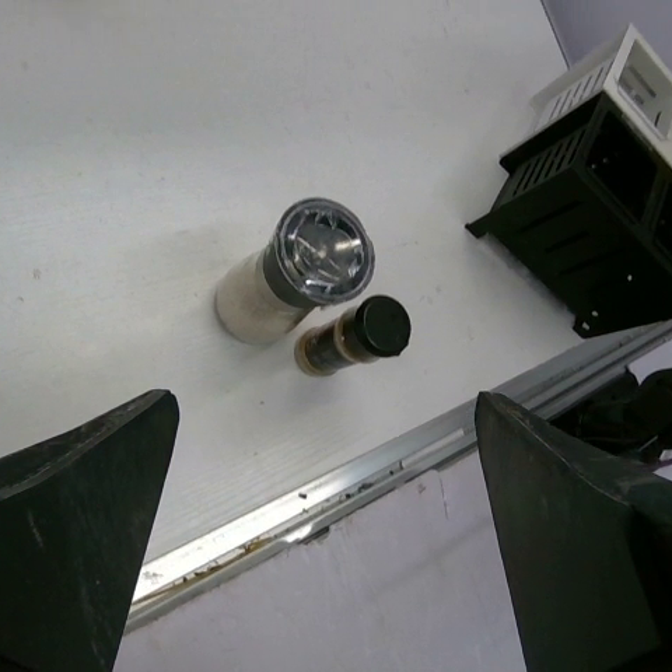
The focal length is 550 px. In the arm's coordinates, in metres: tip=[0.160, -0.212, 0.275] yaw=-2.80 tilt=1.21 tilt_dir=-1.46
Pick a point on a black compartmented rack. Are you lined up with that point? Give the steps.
Black compartmented rack: pixel (592, 210)
Where the gripper would land if it went straight down: (144, 453)
Gap right in the image: about 0.316 m
Gap up in the image: about 0.201 m
Image right, in the arm's axes = (cos(yaw), sin(yaw)) = (cos(-2.80), sin(-2.80)) = (-0.942, -0.335)
Image up, in the arm's axes = (-sin(yaw), cos(yaw)) = (0.335, -0.942)
Move = gap right * image right + gap up * image up = 0.316 * (-0.942, -0.335) + 0.201 * (0.335, -0.942) = (-0.230, -0.295) m
Target = tip + move = (0.160, -0.212) + (-0.230, -0.295) = (-0.070, -0.507) m
Length of the move = sqrt((-0.230)^2 + (-0.295)^2) = 0.374 m
Lined up (within 0.02 m)? 0.374 >= 0.02, so no
